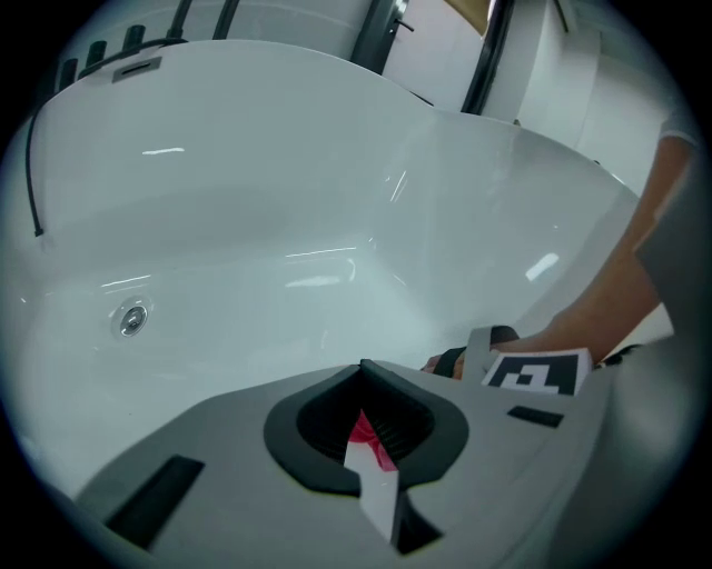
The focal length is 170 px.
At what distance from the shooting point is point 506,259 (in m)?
0.24

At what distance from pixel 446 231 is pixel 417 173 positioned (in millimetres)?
169

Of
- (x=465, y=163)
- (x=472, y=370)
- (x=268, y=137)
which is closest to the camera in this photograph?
(x=472, y=370)

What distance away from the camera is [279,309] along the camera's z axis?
0.29 metres

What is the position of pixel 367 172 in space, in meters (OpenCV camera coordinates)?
(0.023, -0.256, 0.344)

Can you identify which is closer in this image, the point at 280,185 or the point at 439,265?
the point at 280,185

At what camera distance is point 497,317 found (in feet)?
0.85

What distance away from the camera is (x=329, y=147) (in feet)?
0.92

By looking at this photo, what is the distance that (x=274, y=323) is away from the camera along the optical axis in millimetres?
272

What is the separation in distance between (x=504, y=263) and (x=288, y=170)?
0.44m

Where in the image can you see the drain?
(134, 319)

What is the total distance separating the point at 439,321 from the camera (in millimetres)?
320

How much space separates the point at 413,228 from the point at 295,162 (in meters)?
0.29

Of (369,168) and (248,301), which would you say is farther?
(369,168)

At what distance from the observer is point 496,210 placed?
0.25 metres

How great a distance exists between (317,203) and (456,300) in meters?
0.35

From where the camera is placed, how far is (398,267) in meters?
0.38

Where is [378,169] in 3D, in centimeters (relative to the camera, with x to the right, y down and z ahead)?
(5.0, -26.9, 34.7)
